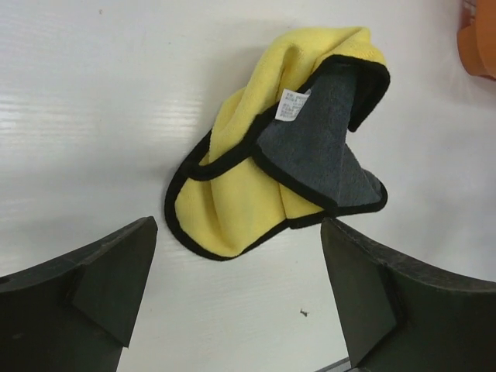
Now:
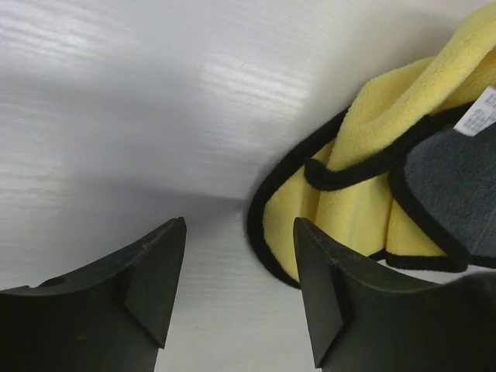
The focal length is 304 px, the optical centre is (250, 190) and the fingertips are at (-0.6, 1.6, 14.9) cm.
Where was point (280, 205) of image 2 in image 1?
[185, 201]
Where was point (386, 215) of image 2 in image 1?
[277, 191]
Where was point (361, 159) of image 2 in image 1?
[222, 154]
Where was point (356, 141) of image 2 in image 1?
[218, 143]
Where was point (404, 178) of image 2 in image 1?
[270, 160]
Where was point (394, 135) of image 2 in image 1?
[240, 132]
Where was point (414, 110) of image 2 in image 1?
[245, 114]
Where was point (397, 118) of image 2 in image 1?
[237, 121]
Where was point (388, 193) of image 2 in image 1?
[264, 173]
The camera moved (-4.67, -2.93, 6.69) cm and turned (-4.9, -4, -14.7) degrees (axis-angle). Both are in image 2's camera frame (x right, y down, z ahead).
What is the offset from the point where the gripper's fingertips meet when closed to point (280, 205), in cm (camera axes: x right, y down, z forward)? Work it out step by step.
Same point in image 1: (185, 201)
Lens distortion: small
Without the rotation = (185, 201) rotated by (4.9, 4, 14.7) degrees = (209, 161)
Shift in x = 209 − 280 = -71 px
Pixels from centre = 209 − 250 = -41 px
Depth = (focal length × move right − pixels from centre × move ahead) ÷ shift = (304 × (-4.67) − (-41) × 6.69) ÷ (-71) = (-1419.68 − (-274.29)) ÷ (-71) = -1145.39 ÷ (-71) = 16.1 cm
Right of the camera = (x − centre x) × depth ÷ focal length = (280 − 250) × 16.1 ÷ 304 = 1.6 cm
Down from the camera = (y − centre y) × depth ÷ focal length = (205 − 190) × 16.1 ÷ 304 = 0.8 cm
From the fingertips = (right, down, depth) − fingertips = (1.6, 0.8, 16.1) − (-0.6, 1.6, 14.9) = (2.2, -0.8, 1.2) cm
Between the fingers? maybe
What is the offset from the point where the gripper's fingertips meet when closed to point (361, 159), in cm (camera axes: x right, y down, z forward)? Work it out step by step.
Same point in image 1: (222, 154)
Lens distortion: small
Without the rotation = (222, 154) rotated by (4.9, 4, 14.7) degrees = (256, 124)
Shift in x = 256 − 361 = -105 px
Pixels from centre = 256 − 250 = 6 px
Depth = (focal length × move right − pixels from centre × move ahead) ÷ shift = (304 × (-4.67) − 6 × 6.69) ÷ (-105) = (-1419.68 − 40.14) ÷ (-105) = -1459.82 ÷ (-105) = 13.9 cm
Right of the camera = (x − centre x) × depth ÷ focal length = (361 − 250) × 13.9 ÷ 304 = 5.1 cm
Down from the camera = (y − centre y) × depth ÷ focal length = (159 − 190) × 13.9 ÷ 304 = -1.4 cm
From the fingertips = (right, down, depth) − fingertips = (5.1, -1.4, 13.9) − (-0.6, 1.6, 14.9) = (5.7, -3.0, -1.0) cm
Between the fingers? no
